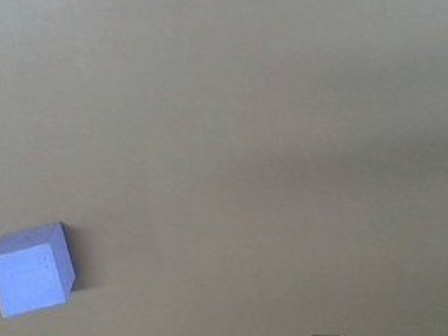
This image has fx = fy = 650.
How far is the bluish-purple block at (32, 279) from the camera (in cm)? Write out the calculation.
Real size ≈ 7.6 cm
Endpoints: (21, 231), (40, 308)
Size in pixels = √((40 − 21)² + (308 − 231)²) = 79 px
Distance from the camera = focal length × real size ÷ size in pixels = 650 × 7.6 ÷ 79 = 62.5 cm
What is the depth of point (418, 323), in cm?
64.9
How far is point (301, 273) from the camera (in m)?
0.64
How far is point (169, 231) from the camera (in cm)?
63.7
